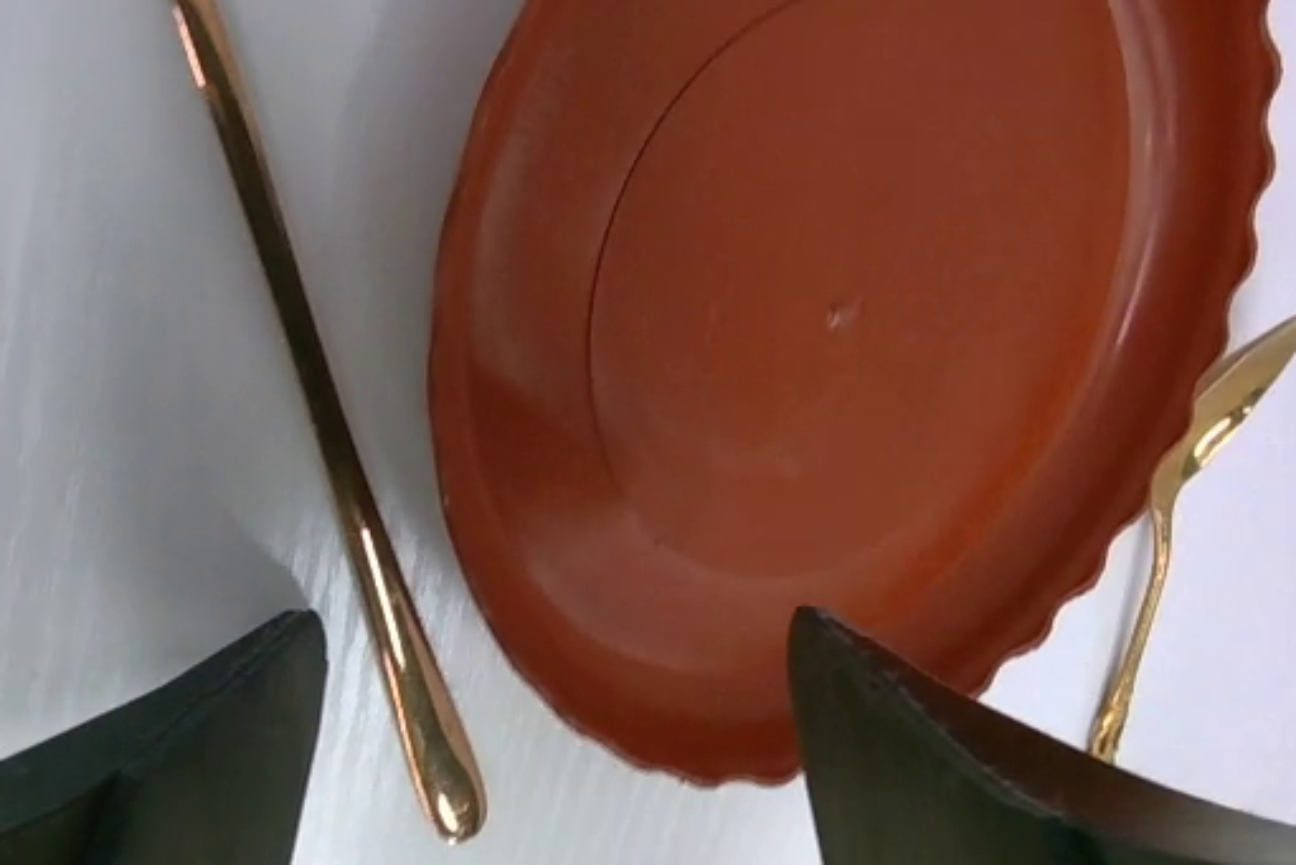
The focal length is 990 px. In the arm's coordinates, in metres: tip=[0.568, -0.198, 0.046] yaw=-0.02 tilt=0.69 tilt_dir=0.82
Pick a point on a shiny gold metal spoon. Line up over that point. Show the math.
Shiny gold metal spoon: pixel (1238, 379)
Going straight down, the gripper lands at: (526, 611)
Offset right in the picture ≈ 0.192 m
Offset up in the picture ≈ 0.013 m
Picture right, in the arm's axes = (cos(yaw), sin(yaw)) = (cos(-0.02), sin(-0.02)) = (1.000, -0.020)
Picture up, in the arm's axes = (-sin(yaw), cos(yaw)) = (0.020, 1.000)
Move = offset right × picture right + offset up × picture up = 0.192 × (1.000, -0.020) + 0.013 × (0.020, 1.000) = (0.192, 0.009) m
Target = tip + move = (0.568, -0.198) + (0.192, 0.009) = (0.760, -0.189) m
Length of the move = √(0.192² + 0.009²) = 0.192 m
Lined up before moving (within 0.02 m)? 0.192 ≥ 0.02, so no
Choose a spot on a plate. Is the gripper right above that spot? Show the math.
Plate: pixel (845, 257)
Going straight down, the gripper lands at: (526, 611)
Offset right in the picture ≈ 0.062 m
Offset up in the picture ≈ 0.050 m
Picture right, in the arm's axes = (cos(yaw), sin(yaw)) = (cos(-0.02), sin(-0.02)) = (1.000, -0.020)
Picture up, in the arm's axes = (-sin(yaw), cos(yaw)) = (0.020, 1.000)
Move = offset right × picture right + offset up × picture up = 0.062 × (1.000, -0.020) + 0.050 × (0.020, 1.000) = (0.063, 0.049) m
Target = tip + move = (0.568, -0.198) + (0.063, 0.049) = (0.631, -0.149) m
Length of the move = √(0.063² + 0.049²) = 0.080 m
Lined up (within 0.02 m)? 0.080 ≥ 0.02, so no
